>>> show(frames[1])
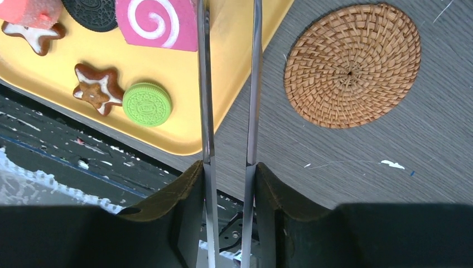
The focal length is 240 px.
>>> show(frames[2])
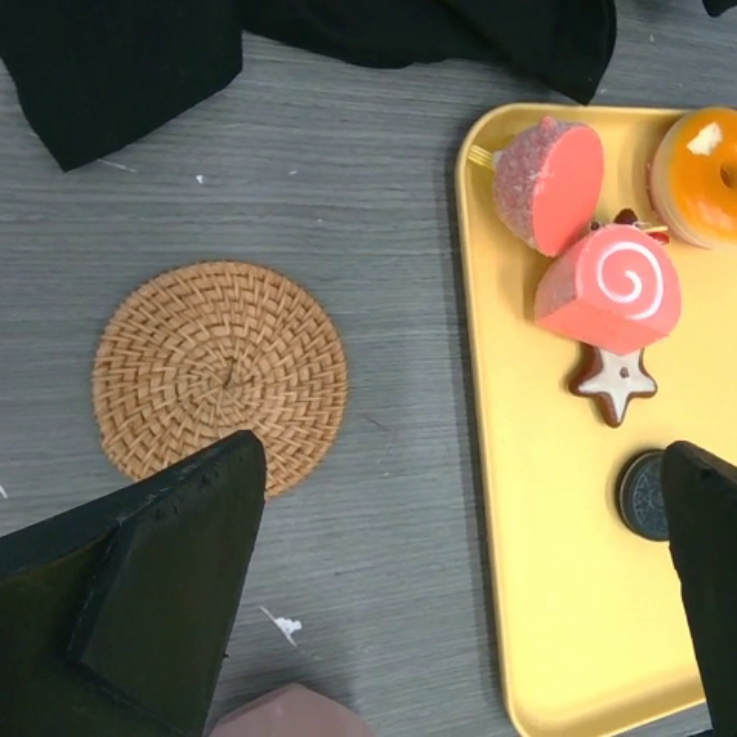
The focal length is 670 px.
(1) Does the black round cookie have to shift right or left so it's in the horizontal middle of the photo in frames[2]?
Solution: Left.
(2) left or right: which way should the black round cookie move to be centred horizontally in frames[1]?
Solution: Right.
